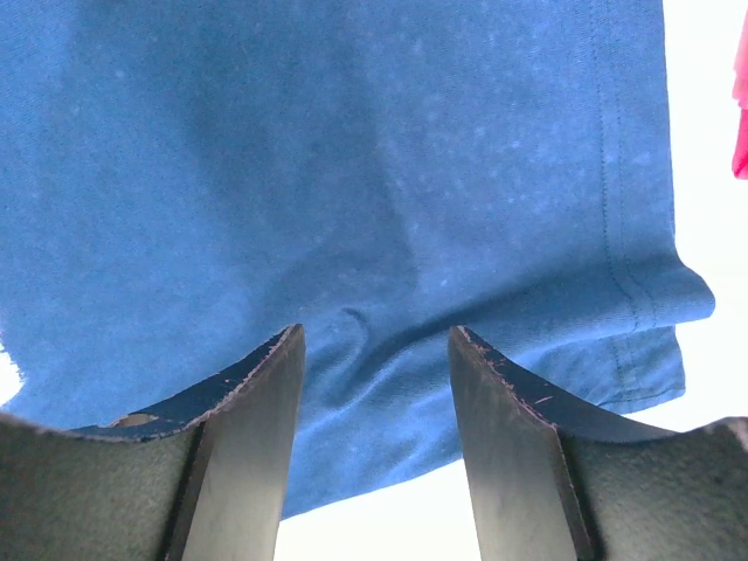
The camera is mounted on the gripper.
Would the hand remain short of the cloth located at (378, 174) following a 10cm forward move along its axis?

no

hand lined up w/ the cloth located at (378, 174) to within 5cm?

yes

